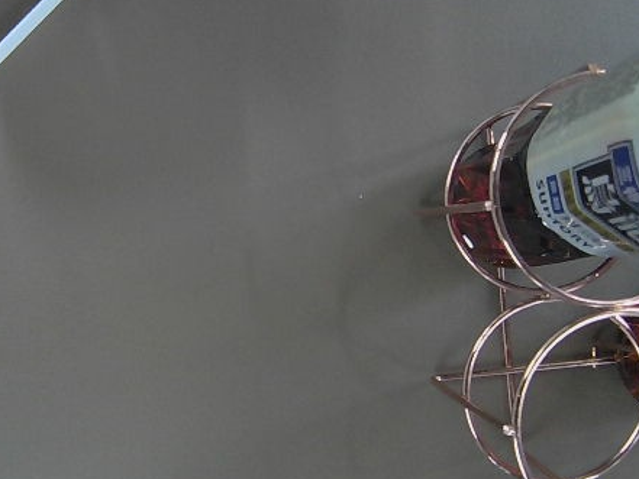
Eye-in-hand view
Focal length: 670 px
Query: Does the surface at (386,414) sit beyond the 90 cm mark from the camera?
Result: no
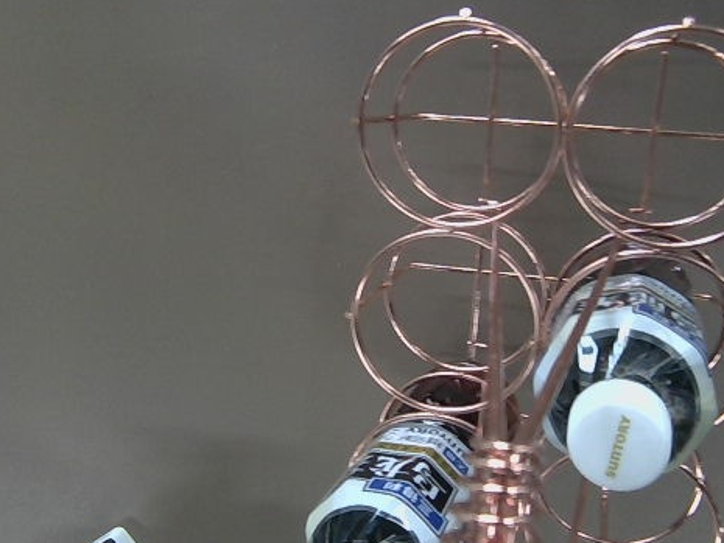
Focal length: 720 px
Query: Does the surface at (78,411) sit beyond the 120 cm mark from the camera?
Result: no
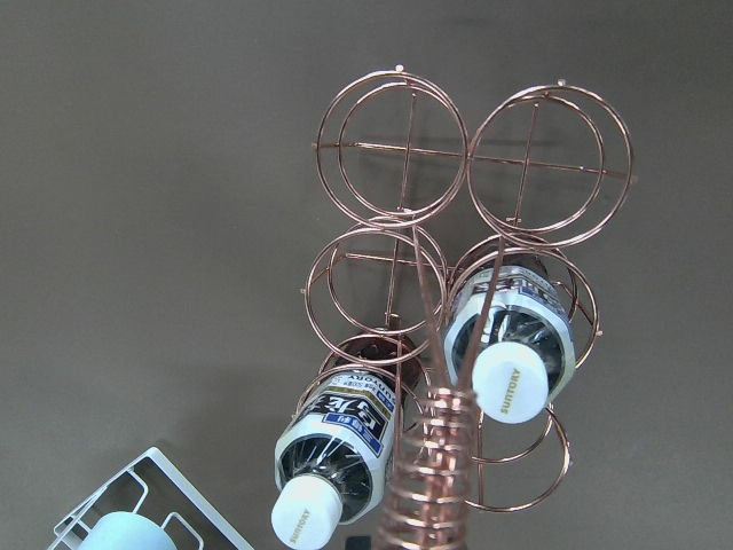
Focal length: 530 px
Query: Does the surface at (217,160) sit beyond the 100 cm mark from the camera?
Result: no
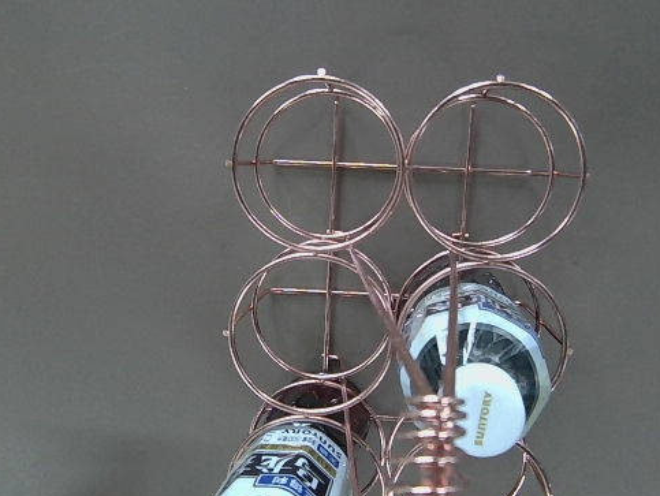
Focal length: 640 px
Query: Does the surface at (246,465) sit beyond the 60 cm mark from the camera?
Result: no
